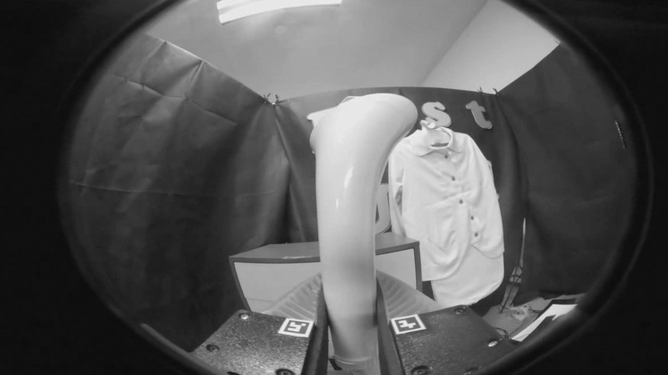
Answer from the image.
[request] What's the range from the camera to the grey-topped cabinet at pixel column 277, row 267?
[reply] about 17.2 inches
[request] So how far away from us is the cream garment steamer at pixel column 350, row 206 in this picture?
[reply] about 4.0 inches
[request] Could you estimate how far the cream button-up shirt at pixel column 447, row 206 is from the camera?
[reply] about 22.1 inches
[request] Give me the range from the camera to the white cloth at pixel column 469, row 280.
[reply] about 18.3 inches
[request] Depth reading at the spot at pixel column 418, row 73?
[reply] about 79.1 inches
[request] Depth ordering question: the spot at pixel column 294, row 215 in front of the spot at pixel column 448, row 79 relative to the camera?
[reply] yes
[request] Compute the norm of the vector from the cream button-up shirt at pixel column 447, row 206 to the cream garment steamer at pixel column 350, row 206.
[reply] about 23.5 inches
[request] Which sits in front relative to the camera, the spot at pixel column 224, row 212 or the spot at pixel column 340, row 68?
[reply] the spot at pixel column 224, row 212
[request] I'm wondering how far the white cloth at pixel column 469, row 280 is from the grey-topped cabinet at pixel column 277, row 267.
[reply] about 24.9 inches
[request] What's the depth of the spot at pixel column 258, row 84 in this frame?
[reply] about 70.2 inches
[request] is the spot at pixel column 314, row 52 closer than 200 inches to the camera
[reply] yes
